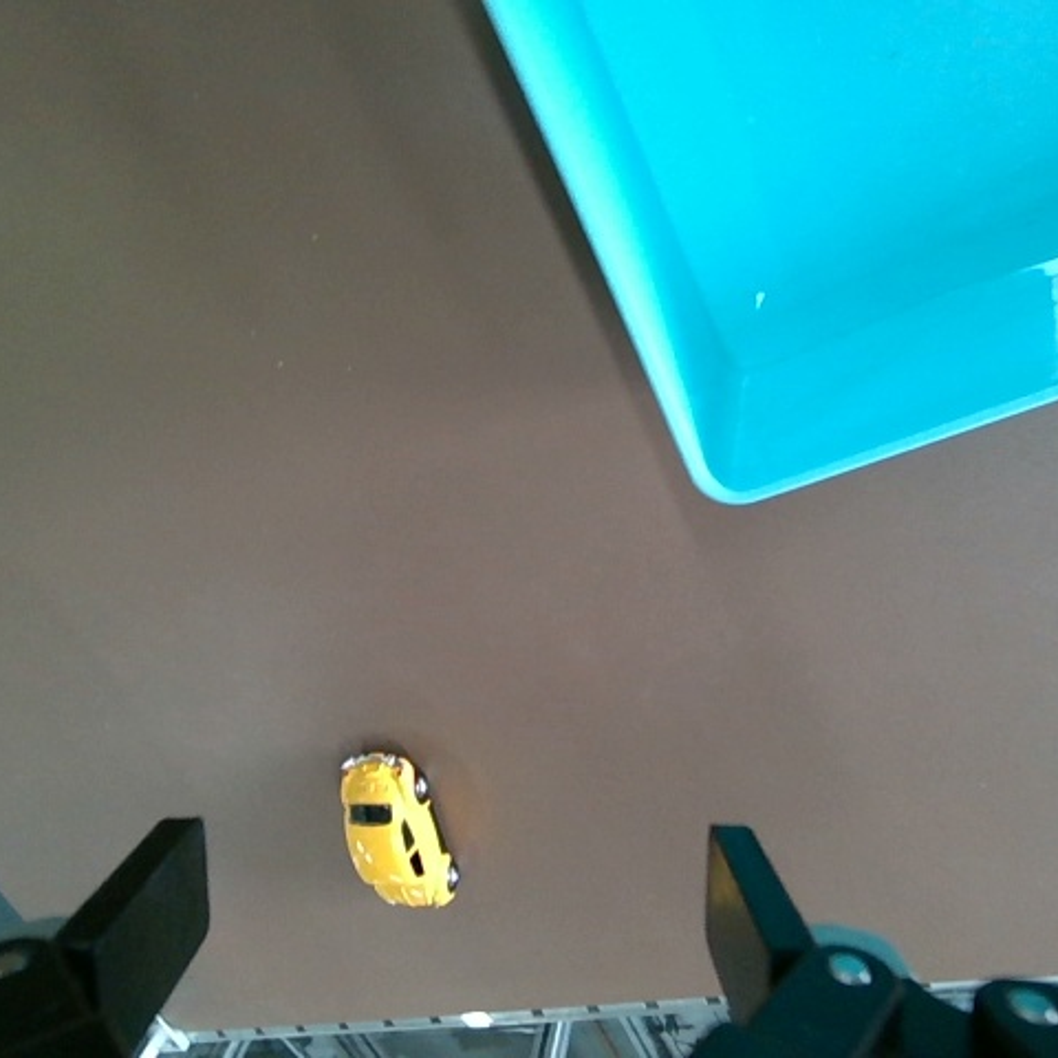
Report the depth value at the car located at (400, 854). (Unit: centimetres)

Around 46.4cm.

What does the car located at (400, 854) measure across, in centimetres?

Roughly 4.9cm.

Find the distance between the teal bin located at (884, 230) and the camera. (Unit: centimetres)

Approximately 30.5cm.

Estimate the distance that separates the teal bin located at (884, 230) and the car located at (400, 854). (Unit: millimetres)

Looks like 381mm.

